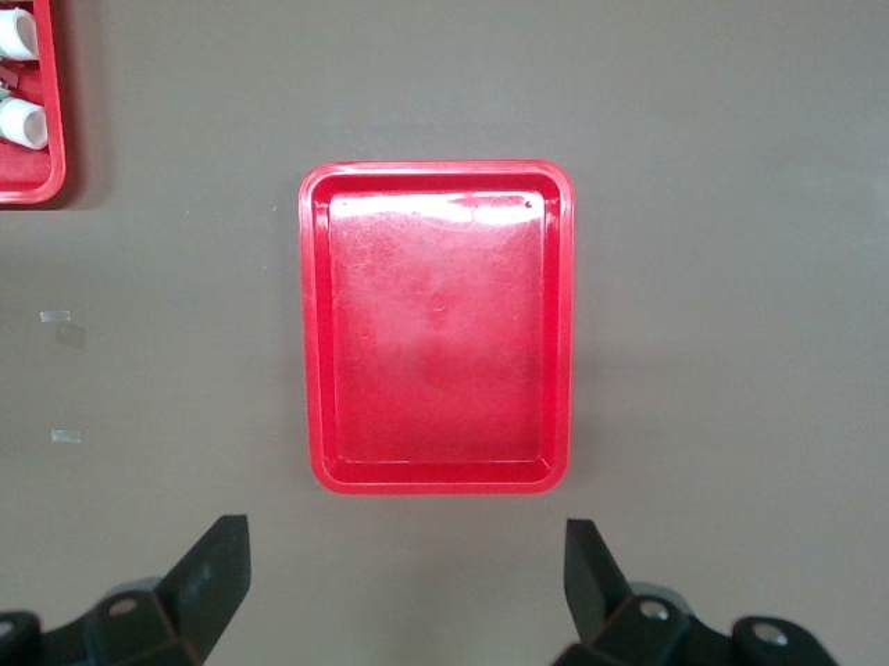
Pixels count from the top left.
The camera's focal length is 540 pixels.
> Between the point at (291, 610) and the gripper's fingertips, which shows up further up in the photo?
The gripper's fingertips.
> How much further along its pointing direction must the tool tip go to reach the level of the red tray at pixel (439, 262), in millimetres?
Approximately 397 mm.
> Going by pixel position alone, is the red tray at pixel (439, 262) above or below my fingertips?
Above.
